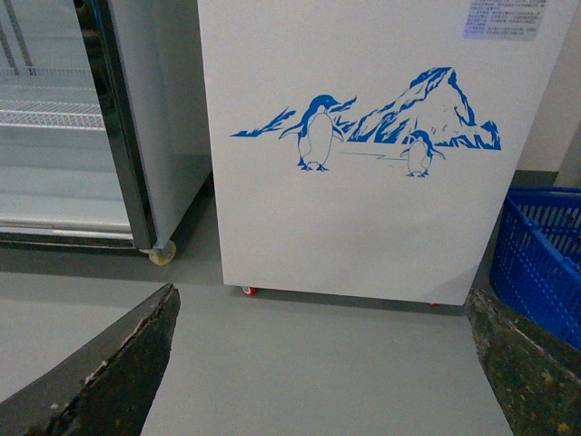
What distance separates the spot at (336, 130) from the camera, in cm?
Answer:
57 cm
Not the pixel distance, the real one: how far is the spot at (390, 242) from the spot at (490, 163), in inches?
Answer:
8 in
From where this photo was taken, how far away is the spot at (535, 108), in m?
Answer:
0.51 m
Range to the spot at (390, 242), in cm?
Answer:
65 cm
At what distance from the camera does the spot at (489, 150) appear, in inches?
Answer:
22 in
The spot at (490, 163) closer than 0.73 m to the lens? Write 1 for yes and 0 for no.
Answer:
1
